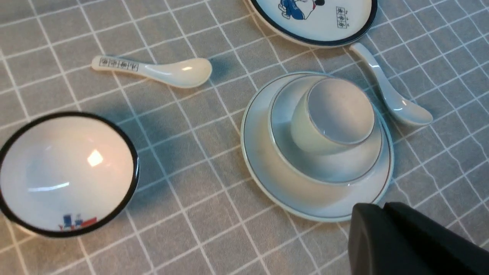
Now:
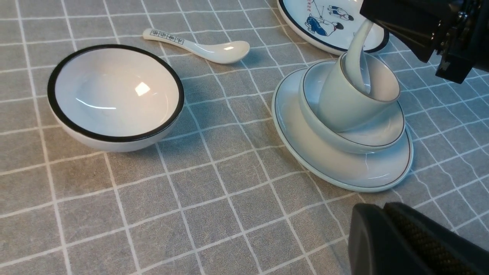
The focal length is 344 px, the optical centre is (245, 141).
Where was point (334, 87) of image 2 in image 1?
[301, 125]
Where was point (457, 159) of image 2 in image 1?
[444, 155]
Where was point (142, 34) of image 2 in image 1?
[91, 64]
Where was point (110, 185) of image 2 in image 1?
[82, 256]
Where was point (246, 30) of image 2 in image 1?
[210, 30]
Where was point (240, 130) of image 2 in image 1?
[208, 168]
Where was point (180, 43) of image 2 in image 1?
[134, 70]
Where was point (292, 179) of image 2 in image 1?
[265, 217]
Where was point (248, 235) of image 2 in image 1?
out of view
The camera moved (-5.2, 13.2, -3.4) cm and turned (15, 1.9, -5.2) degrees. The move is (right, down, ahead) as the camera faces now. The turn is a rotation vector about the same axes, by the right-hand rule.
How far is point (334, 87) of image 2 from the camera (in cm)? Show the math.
In image 1: (301, 125)
Lens distortion: small
Corrected for the turn = (301, 125) rotated by (-15, -1.9, 5.2) degrees = (288, 221)
Disparity in y = 221 − 87 = 134 px
Pixels from centre = 221 − 141 = 80 px
Depth = (focal length × move down − pixels from centre × move ahead) ÷ disparity = (344 × 13.2 − 80 × (-3.4)) ÷ 134 = (4540.8 − (-272)) ÷ 134 = 4812.8 ÷ 134 = 35.9 cm
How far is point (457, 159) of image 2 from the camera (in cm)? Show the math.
In image 1: (444, 155)
Lens distortion: small
Corrected for the turn = (444, 155) rotated by (-15, -1.9, 5.2) degrees = (433, 266)
Disparity in y = 266 − 159 = 107 px
Pixels from centre = 266 − 141 = 125 px
Depth = (focal length × move down − pixels from centre × move ahead) ÷ disparity = (344 × 13.2 − 125 × (-3.4)) ÷ 107 = (4540.8 − (-425)) ÷ 107 = 4965.8 ÷ 107 = 46.4 cm
